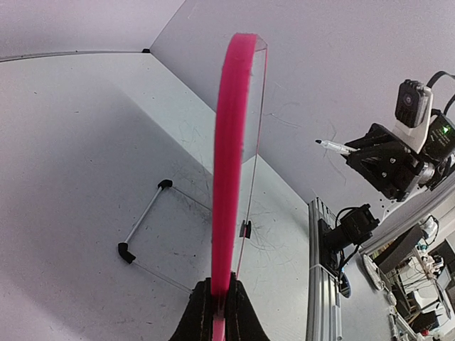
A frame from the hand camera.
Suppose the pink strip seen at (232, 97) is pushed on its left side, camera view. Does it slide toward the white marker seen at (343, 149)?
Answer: yes
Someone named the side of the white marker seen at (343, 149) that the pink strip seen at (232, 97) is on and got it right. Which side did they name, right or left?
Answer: left
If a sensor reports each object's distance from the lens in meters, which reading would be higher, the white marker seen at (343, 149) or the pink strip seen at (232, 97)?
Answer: the white marker
